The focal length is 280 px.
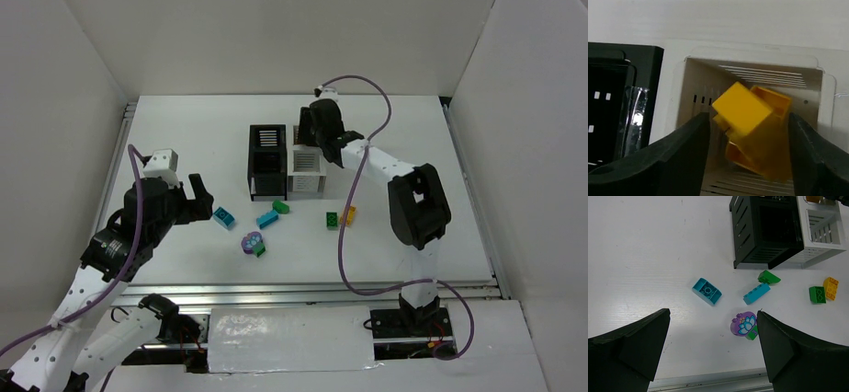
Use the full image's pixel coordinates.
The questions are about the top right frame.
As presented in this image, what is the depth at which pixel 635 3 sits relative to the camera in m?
0.342

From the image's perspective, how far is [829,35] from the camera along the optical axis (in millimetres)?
255

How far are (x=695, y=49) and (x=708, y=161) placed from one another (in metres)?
0.078

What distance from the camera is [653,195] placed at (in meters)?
0.077

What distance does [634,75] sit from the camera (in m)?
0.173

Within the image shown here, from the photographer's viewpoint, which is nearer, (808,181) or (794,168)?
(808,181)

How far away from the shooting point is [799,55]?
0.449ft

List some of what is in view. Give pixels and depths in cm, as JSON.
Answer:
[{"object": "lego brick", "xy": [752, 122], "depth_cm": 13.9}, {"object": "tilted yellow brick", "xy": [740, 111], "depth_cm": 14.3}, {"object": "black container", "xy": [591, 49], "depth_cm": 18.7}, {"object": "white slatted container", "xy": [840, 68], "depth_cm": 12.9}]

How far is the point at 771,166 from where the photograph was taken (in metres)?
0.153

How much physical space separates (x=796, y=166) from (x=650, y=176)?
60 millimetres

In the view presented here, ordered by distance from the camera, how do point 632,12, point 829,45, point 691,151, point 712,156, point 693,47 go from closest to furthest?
point 691,151 < point 693,47 < point 712,156 < point 829,45 < point 632,12

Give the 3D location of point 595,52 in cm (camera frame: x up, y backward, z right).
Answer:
(2.8, -18.6, -7.6)

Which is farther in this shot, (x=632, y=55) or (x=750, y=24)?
(x=750, y=24)

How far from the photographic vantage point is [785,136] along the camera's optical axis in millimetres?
150

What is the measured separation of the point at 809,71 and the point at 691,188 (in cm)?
8.0

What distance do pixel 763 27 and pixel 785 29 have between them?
0.023m

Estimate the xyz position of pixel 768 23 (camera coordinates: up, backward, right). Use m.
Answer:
(0.075, -0.279, 0.051)

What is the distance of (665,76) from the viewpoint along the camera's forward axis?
0.164 meters
